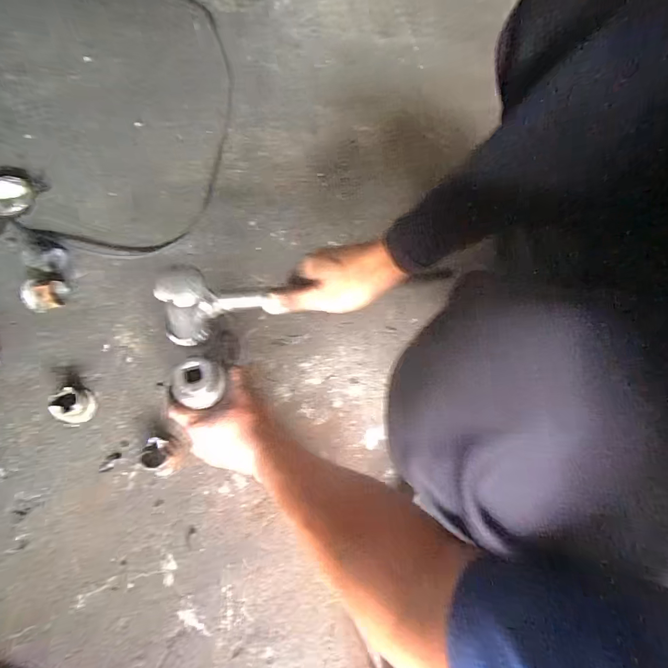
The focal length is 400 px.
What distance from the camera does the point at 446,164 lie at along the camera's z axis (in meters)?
0.798

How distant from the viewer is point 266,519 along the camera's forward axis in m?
0.545

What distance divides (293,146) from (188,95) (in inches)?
10.93

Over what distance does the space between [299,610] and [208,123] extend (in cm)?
89.2

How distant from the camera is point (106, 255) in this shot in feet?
2.276

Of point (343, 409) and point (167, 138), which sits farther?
point (167, 138)

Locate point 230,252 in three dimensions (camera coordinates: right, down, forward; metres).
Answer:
(-0.184, -0.146, 0.721)

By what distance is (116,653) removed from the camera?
482 millimetres

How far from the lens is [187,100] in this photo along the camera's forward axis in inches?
35.08

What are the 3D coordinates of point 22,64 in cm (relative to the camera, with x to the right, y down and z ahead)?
(-67.9, -58.9, 88.2)

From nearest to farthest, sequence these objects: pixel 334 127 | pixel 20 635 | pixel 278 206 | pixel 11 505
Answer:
pixel 20 635 → pixel 11 505 → pixel 278 206 → pixel 334 127

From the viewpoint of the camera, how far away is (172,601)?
506 millimetres

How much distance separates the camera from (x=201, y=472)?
1.860 ft

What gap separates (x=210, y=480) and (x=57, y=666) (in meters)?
0.255

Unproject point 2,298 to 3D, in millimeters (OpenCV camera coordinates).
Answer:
(-547, -58, 666)

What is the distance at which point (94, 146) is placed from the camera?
2.676 ft

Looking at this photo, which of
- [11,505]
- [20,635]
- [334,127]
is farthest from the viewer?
[334,127]

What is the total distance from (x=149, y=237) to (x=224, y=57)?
21.51 inches

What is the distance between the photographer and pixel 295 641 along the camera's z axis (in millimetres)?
498

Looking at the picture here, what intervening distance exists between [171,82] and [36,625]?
1005 mm

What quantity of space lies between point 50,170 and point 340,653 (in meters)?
0.936

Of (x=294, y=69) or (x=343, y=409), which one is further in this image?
(x=294, y=69)

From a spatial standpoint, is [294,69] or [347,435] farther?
[294,69]
